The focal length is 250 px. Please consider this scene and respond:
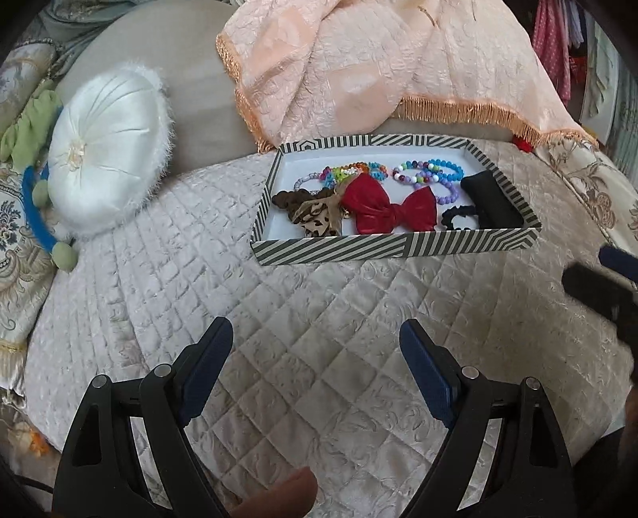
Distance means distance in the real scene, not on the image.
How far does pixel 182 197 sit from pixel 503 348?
505 millimetres

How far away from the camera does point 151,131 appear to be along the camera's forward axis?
0.328 metres

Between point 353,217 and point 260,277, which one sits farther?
point 353,217

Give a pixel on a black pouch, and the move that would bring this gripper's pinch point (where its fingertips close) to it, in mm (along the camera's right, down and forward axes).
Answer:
(491, 199), offset (216, -111, 111)

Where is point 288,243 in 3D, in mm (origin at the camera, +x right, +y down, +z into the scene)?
(-26, -16, 224)

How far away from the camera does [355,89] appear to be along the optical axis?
361 mm

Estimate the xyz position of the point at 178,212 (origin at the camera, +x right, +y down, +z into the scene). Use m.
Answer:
(-0.229, -0.082, 0.360)

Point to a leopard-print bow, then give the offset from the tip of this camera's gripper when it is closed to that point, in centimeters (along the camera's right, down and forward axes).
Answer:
(319, 215), offset (0.4, -8.0, 11.2)

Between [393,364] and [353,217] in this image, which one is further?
[353,217]

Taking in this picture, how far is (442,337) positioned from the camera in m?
0.178

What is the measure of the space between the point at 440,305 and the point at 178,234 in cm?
34.6

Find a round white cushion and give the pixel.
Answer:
[108, 155]

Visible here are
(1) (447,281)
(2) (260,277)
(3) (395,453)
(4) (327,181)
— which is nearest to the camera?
(3) (395,453)

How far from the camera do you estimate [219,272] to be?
0.260 metres

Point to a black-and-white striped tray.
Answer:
[395, 243]

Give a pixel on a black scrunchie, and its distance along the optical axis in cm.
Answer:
(459, 217), 26.2 cm

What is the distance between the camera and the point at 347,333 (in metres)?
0.195

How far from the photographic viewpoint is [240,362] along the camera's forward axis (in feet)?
0.614

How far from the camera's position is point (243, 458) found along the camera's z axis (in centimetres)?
13.3

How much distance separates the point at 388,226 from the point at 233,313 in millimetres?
180

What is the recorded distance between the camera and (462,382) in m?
0.066

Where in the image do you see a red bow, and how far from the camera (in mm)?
(383,207), 255 mm

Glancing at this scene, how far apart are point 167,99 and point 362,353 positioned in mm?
543
